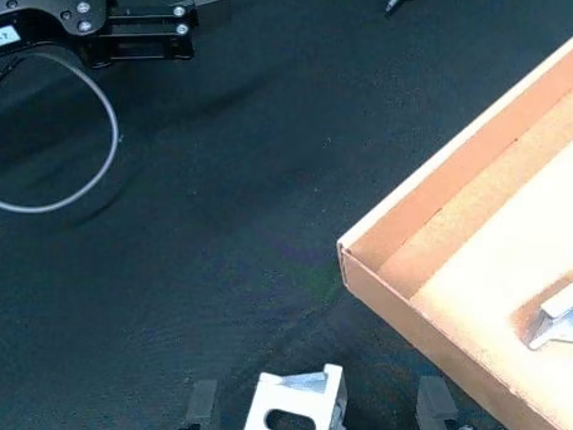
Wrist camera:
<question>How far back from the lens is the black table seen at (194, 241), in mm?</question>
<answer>It's roughly 271mm from the lens.</answer>
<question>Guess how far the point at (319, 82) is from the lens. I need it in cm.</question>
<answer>I'd estimate 33.3cm.</answer>
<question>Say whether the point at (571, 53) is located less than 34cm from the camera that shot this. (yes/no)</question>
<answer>yes</answer>
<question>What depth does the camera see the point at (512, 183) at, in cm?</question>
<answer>I'd say 26.2cm.</answer>
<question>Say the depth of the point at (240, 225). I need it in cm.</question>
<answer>The depth is 27.3cm.</answer>
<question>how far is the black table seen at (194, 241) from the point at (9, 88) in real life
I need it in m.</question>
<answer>0.221m or so.</answer>
